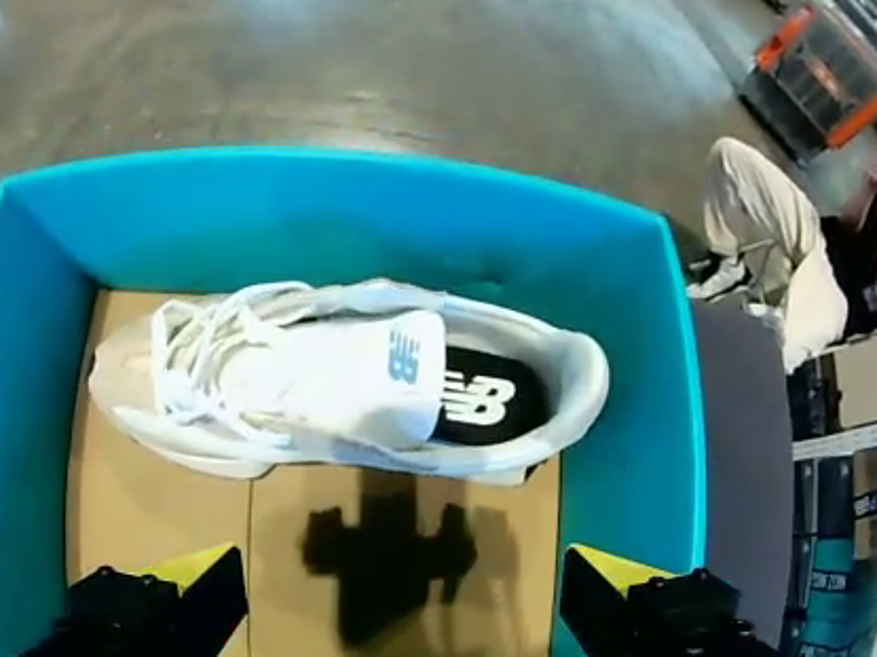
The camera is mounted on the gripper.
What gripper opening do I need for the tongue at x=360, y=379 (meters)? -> 0.053 meters.
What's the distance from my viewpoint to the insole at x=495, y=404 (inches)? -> 10.1 inches.
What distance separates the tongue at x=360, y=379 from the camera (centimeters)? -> 19.4 centimeters.
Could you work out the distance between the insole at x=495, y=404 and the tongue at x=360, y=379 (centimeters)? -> 9.6 centimeters.
